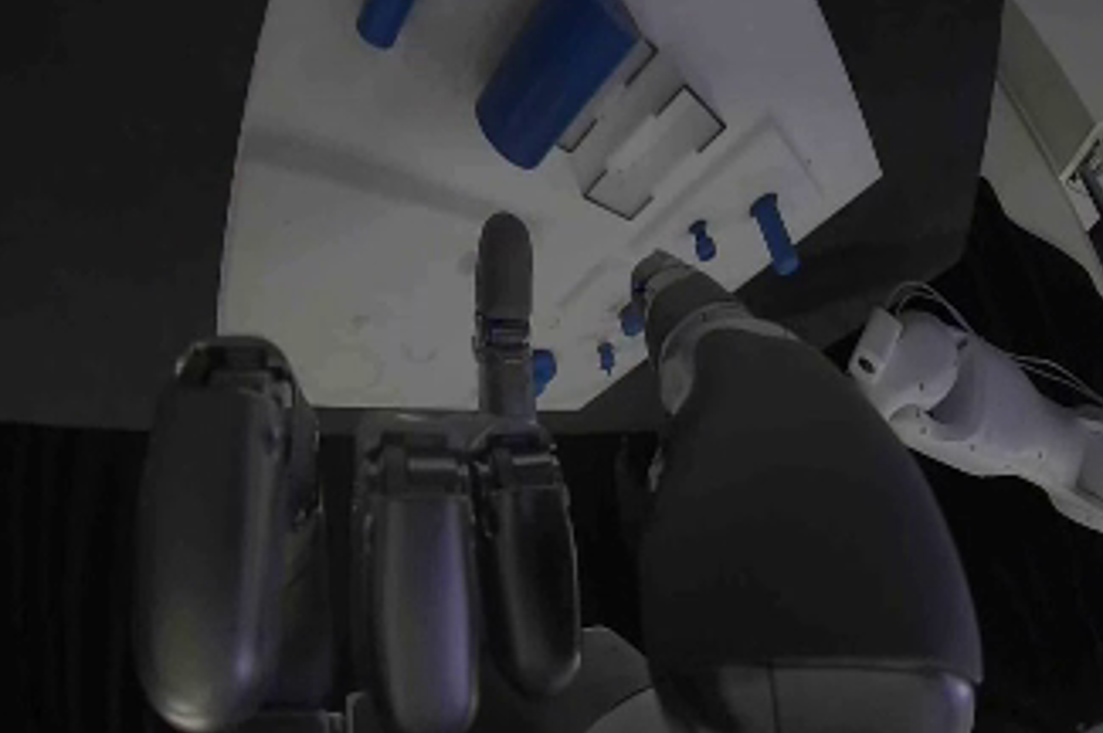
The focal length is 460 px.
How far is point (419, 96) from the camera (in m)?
0.159
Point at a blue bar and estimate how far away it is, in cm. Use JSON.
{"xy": [575, 32], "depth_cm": 12.7}
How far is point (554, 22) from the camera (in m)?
0.128
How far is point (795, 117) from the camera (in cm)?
22.9
